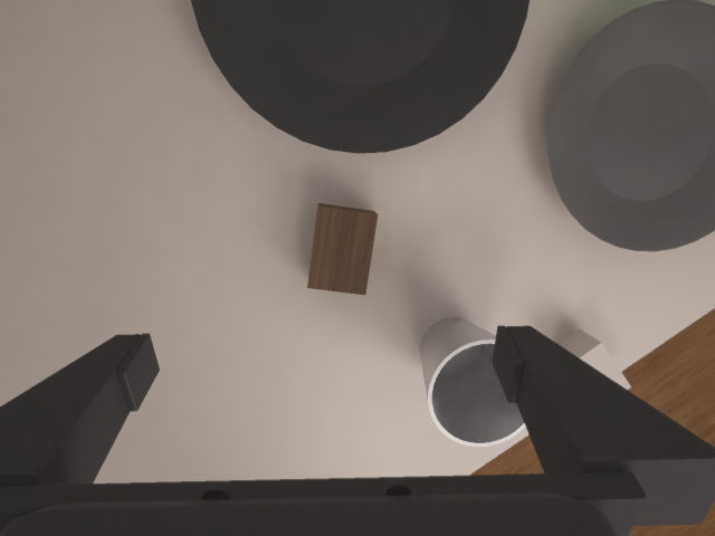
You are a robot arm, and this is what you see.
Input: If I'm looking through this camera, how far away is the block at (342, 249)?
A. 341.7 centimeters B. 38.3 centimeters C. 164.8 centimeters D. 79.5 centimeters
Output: B.
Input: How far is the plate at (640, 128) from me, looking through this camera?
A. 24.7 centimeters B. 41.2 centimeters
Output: B.
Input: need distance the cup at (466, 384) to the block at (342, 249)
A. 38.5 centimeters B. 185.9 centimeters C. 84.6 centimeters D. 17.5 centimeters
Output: D.
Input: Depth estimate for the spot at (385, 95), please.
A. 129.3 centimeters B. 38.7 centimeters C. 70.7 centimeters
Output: B.
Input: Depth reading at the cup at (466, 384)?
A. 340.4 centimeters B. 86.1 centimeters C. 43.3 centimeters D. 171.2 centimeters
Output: C.
